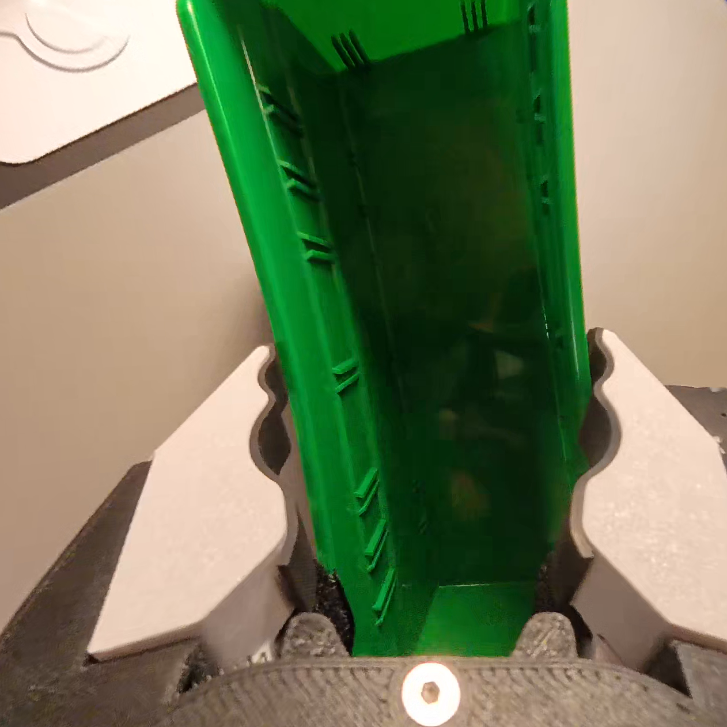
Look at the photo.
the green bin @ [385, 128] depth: 207 mm
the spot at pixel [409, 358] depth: 220 mm
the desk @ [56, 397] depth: 398 mm
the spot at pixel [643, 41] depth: 432 mm
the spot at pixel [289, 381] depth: 146 mm
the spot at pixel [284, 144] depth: 162 mm
